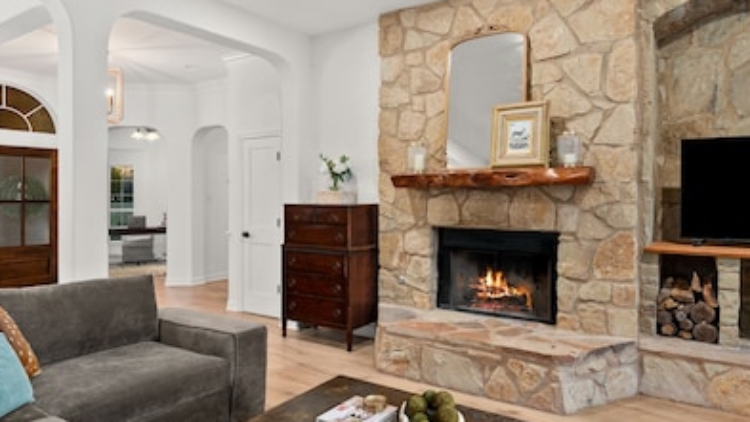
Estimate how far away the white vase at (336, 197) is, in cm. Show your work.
Opposite edges: (315, 196), (357, 197)
Actual size ≈ 35.5 cm
Apparent size = √((357 − 315)² + (197 − 196)²) = 42 px
Focal length ≈ 510 px
Depth = focal length × actual size ÷ apparent size = 510 × 35.5 ÷ 42 = 431.1 cm
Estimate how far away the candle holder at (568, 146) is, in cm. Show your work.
Opposite edges: (569, 130), (569, 167)
Actual size ≈ 23.6 cm
Apparent size = 167 − 130 = 37 px
Depth = focal length × actual size ÷ apparent size = 510 × 23.6 ÷ 37 = 325.3 cm
